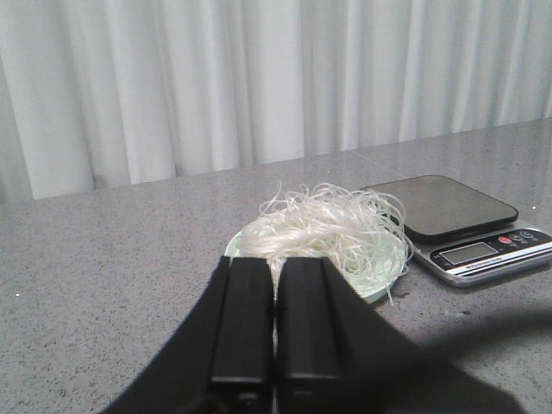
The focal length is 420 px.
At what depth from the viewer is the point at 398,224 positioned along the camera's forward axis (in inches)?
18.06

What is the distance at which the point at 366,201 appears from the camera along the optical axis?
0.43 m

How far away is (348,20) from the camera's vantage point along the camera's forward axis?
0.76m

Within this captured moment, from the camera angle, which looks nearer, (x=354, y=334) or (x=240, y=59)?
(x=354, y=334)

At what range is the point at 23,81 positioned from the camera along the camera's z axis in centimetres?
61.1

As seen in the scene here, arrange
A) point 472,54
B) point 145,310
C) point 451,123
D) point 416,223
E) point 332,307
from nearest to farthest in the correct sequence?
point 332,307 → point 145,310 → point 416,223 → point 472,54 → point 451,123

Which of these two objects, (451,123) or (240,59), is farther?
(451,123)

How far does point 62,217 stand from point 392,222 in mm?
449

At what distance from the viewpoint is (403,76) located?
84.3 centimetres

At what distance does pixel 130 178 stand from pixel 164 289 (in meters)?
0.34

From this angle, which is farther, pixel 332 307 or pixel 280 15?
pixel 280 15

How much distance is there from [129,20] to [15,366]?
1.611ft

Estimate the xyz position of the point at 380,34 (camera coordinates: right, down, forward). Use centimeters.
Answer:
(19.7, -29.1, 80.6)

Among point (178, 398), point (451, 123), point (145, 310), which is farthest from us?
point (451, 123)

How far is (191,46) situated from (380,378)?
2.294 ft

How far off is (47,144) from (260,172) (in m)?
0.34

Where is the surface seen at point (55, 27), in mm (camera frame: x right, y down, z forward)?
(-322, -234, 622)

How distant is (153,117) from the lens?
69.8 cm

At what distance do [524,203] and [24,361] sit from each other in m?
0.59

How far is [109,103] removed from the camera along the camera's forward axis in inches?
26.86

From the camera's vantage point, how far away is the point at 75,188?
69.6cm

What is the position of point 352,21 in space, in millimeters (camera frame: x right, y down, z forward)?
(134, -295, 757)

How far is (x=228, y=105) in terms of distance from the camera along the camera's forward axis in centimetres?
73.4
